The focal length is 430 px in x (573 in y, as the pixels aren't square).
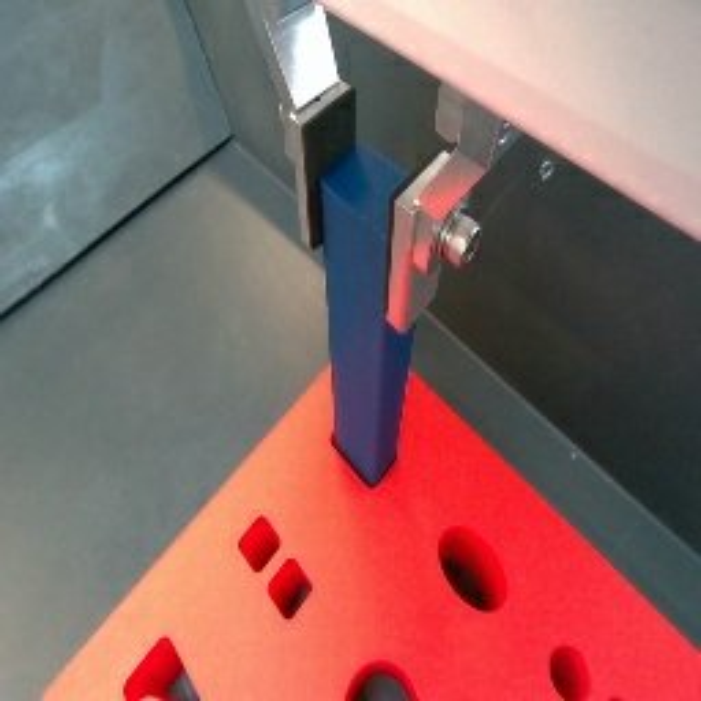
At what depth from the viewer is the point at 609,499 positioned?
274 millimetres

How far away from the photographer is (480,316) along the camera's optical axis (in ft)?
1.03

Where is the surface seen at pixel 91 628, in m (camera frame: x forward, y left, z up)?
(0.262, 0.155, -0.129)

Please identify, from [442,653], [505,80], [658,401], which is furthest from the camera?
[658,401]

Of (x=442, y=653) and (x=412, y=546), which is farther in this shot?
(x=412, y=546)

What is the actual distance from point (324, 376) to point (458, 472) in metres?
0.09

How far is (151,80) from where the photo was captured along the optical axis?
1.392ft

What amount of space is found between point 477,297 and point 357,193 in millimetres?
200

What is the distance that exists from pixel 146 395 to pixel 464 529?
245 mm

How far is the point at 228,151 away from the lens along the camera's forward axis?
455 mm

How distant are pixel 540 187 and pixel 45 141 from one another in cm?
41.8

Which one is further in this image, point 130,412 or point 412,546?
point 130,412

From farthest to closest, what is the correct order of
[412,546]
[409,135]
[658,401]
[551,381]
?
[409,135], [551,381], [658,401], [412,546]

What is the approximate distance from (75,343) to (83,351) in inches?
0.44

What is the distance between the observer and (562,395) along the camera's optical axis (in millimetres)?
287

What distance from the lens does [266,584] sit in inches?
8.63

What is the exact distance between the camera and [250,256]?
0.39 metres

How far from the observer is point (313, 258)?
38.1 centimetres

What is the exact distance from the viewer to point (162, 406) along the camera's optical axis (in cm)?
32.6

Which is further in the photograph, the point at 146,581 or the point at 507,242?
the point at 507,242

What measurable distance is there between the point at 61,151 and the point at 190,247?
13.6 centimetres

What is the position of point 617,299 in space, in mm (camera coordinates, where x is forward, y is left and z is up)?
(242, -157, 22)

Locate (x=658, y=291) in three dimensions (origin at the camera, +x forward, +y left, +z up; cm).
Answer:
(22.6, -16.9, 2.4)
